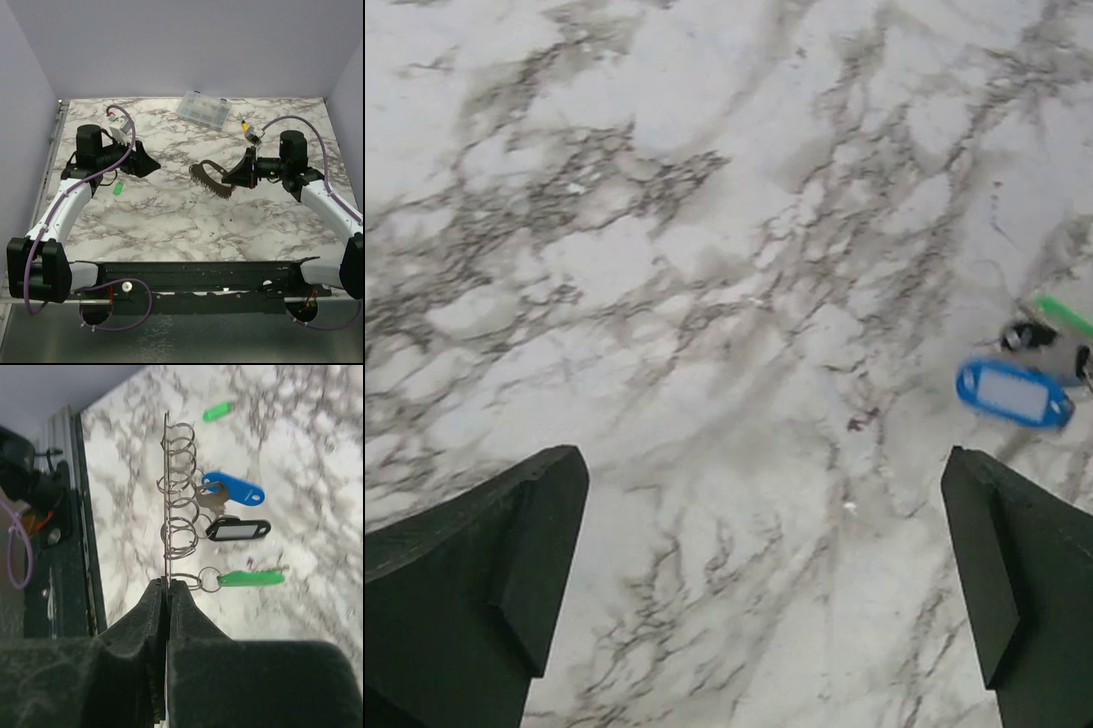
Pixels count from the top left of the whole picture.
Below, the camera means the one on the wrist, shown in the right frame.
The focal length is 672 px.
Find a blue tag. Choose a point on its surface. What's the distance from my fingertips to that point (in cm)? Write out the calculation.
Where the fingertips would meet: at (763, 465), depth: about 14.9 cm
Blue tag: at (1013, 392), depth: about 41.7 cm
Forward = object depth - fingertip depth = 41.7 - 14.9 = 26.8 cm
Right of the fingertips: about 14.3 cm
Down from the fingertips: about -1.2 cm
Total distance = sqrt(forward^2 + right^2 + down^2) = sqrt(26.8^2 + 14.3^2 + (-1.2)^2) = 30.4 cm
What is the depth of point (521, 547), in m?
0.115
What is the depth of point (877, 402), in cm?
39.5
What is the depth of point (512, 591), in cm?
11.1
